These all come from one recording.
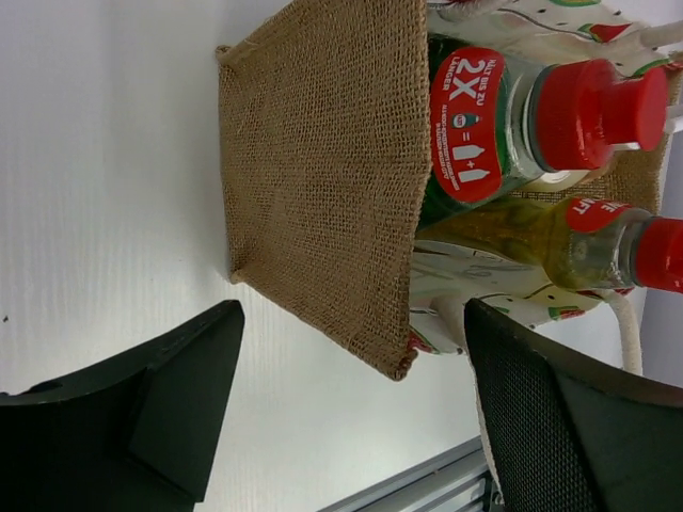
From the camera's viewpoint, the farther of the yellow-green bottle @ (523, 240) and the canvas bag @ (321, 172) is the yellow-green bottle.
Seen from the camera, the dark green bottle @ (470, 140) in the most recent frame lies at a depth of 12 cm.
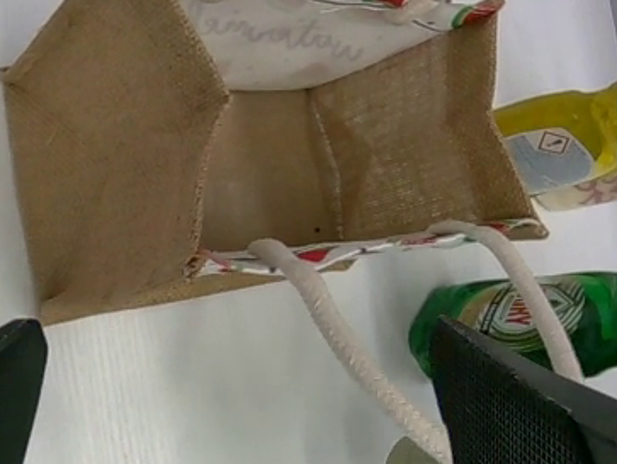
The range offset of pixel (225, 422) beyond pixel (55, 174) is 8 cm.
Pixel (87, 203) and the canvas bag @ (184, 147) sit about 8 cm from each other.
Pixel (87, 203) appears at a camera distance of 30 cm.
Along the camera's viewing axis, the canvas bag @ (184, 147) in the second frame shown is 24 cm out.
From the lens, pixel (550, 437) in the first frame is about 8 cm away.
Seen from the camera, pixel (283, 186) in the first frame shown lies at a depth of 20 cm.
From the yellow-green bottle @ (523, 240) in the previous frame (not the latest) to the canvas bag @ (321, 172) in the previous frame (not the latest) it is 11 cm.
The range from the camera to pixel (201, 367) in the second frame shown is 39 cm.
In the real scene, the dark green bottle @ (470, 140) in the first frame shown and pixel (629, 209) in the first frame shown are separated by 11 cm, point to point.
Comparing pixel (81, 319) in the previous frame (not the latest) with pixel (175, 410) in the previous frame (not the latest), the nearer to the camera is pixel (175, 410) in the previous frame (not the latest).
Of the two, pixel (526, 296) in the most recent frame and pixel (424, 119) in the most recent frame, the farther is pixel (424, 119) in the most recent frame.
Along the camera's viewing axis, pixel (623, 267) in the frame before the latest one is 18 cm out.
